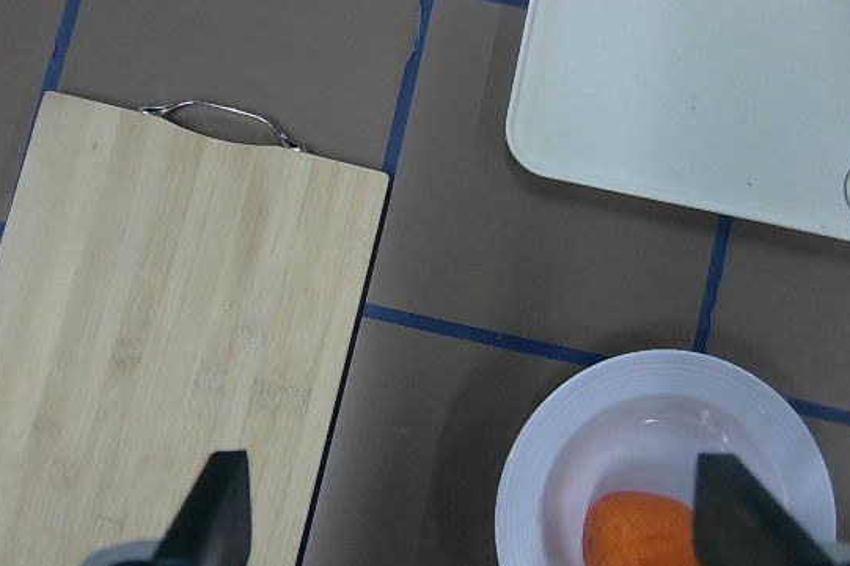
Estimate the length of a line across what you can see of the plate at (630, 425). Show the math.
Actual size ≈ 21.2 cm
Edges: (497, 507), (806, 427)
Apparent size = sqrt((806 - 497)^2 + (507 - 427)^2) = 319 px
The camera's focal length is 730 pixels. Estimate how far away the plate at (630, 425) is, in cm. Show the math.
Distance from the camera = focal length * actual size / apparent size = 730 * 21.2 / 319 = 48.5 cm
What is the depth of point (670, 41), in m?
0.523
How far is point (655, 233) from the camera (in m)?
0.516
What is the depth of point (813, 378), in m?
0.515
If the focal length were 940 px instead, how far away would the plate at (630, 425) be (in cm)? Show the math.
Distance from the camera = focal length * actual size / apparent size = 940 * 21.2 / 319 = 62.5 cm
